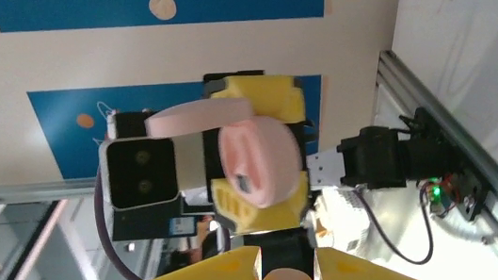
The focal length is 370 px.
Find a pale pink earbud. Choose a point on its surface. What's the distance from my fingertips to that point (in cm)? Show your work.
Where the fingertips would meet: at (288, 262), depth ≈ 9.4 cm
Pale pink earbud: at (259, 149), depth ≈ 14.5 cm
Forward = object depth − fingertip depth = 14.5 − 9.4 = 5.1 cm
Right of the fingertips ≈ -1.1 cm
Down from the fingertips ≈ -2.6 cm
Total distance = √(forward² + right² + down²) = √(5.1² + (-1.1)² + (-2.6)²) = 5.8 cm
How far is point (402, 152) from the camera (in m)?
0.506
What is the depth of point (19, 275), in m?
2.579
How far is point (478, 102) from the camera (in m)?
0.454
